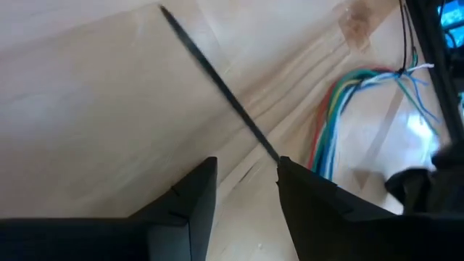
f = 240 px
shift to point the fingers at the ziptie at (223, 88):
14 millimeters to the left, 35 millimeters up.
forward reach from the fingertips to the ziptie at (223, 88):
17 millimeters.
